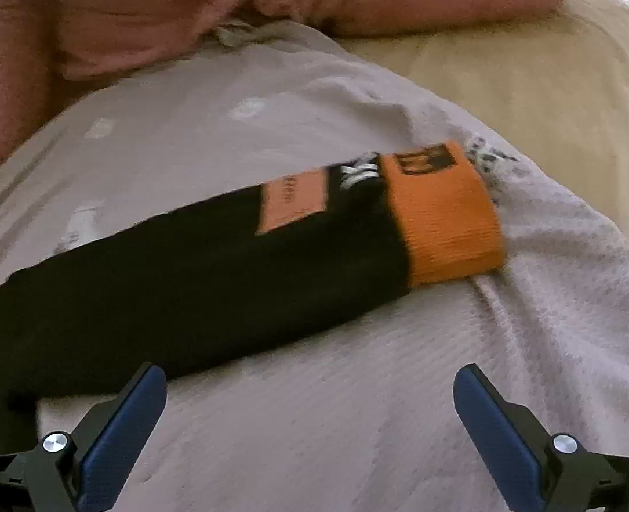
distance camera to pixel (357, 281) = 6.0 inches
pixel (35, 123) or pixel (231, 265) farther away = Pixel (35, 123)
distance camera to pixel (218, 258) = 7.6 inches
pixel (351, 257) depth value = 6.3 inches
